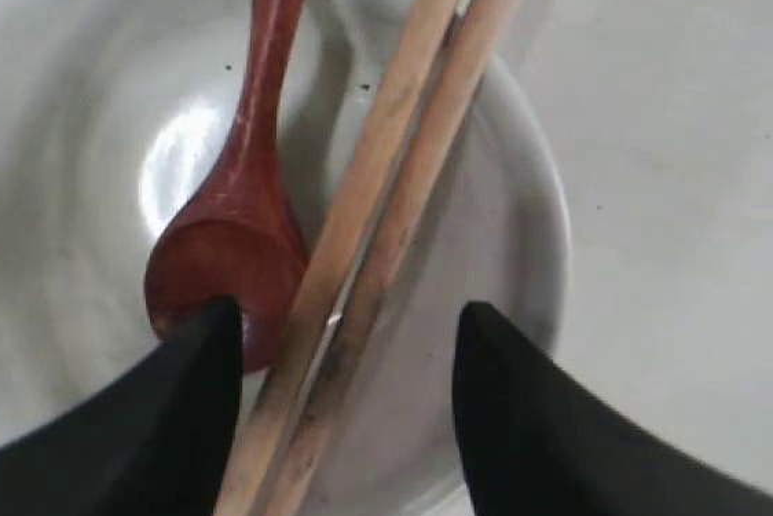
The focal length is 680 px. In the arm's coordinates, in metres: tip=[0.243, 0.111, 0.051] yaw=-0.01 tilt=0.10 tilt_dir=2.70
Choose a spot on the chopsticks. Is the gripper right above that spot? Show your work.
Chopsticks: pixel (422, 136)
Going straight down, the gripper lands at: (345, 326)
Offset right in the picture ~ 0.013 m
Offset up in the picture ~ 0.038 m
Picture right, in the arm's axes = (cos(yaw), sin(yaw)) = (cos(-0.01), sin(-0.01)) = (1.000, -0.010)
Picture up, in the arm's axes = (-sin(yaw), cos(yaw)) = (0.010, 1.000)
Move = offset right * picture right + offset up * picture up = 0.013 * (1.000, -0.010) + 0.038 * (0.010, 1.000) = (0.013, 0.038) m
New position = tip + move = (0.243, 0.111) + (0.013, 0.038) = (0.256, 0.149) m
Length of the move = sqrt(0.013**2 + 0.038**2) = 0.040 m
Lined up (within 0.02 m)? 0.040 >= 0.02, so no
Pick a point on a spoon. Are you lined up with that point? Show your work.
Spoon: pixel (237, 248)
Going straight down, the gripper lands at: (345, 326)
Offset right in the picture ~ -0.026 m
Offset up in the picture ~ 0.007 m
Picture right, in the arm's axes = (cos(yaw), sin(yaw)) = (cos(-0.01), sin(-0.01)) = (1.000, -0.010)
Picture up, in the arm's axes = (-sin(yaw), cos(yaw)) = (0.010, 1.000)
Move = offset right * picture right + offset up * picture up = -0.026 * (1.000, -0.010) + 0.007 * (0.010, 1.000) = (-0.026, 0.007) m
New position = tip + move = (0.243, 0.111) + (-0.026, 0.007) = (0.217, 0.118) m
Length of the move = sqrt((-0.026)**2 + 0.007**2) = 0.027 m
Lined up (within 0.02 m)? 0.027 >= 0.02, so no
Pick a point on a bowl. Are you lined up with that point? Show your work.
Bowl: pixel (17, 150)
Going straight down, the gripper lands at: (345, 326)
Offset right in the picture ~ -0.073 m
Offset up in the picture ~ 0.027 m
Picture right, in the arm's axes = (cos(yaw), sin(yaw)) = (cos(-0.01), sin(-0.01)) = (1.000, -0.010)
Picture up, in the arm's axes = (-sin(yaw), cos(yaw)) = (0.010, 1.000)
Move = offset right * picture right + offset up * picture up = -0.073 * (1.000, -0.010) + 0.027 * (0.010, 1.000) = (-0.073, 0.028) m
New position = tip + move = (0.243, 0.111) + (-0.073, 0.028) = (0.170, 0.139) m
Length of the move = sqrt((-0.073)**2 + 0.028**2) = 0.078 m
Lined up (within 0.02 m)? 0.078 >= 0.02, so no
